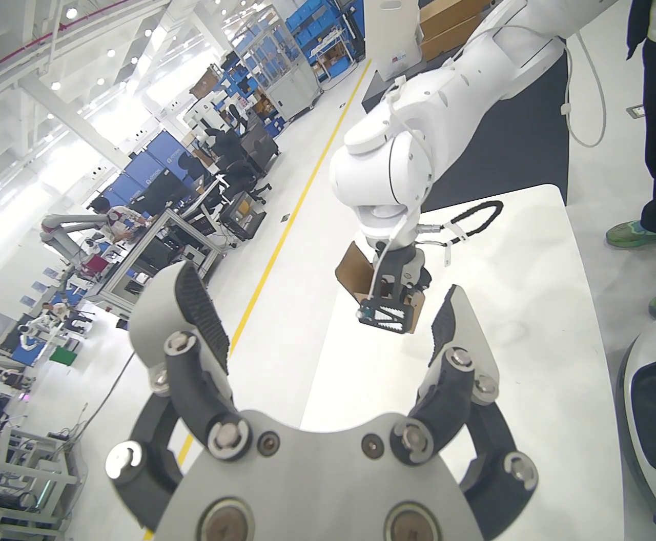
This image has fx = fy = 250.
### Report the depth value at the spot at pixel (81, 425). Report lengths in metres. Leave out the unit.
3.098

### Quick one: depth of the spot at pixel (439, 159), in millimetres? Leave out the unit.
277

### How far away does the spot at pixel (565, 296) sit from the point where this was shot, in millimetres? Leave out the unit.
447

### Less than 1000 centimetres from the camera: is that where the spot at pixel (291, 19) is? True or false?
true

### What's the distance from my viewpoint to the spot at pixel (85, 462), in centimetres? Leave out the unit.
250.8

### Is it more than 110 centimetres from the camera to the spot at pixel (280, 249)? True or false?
true

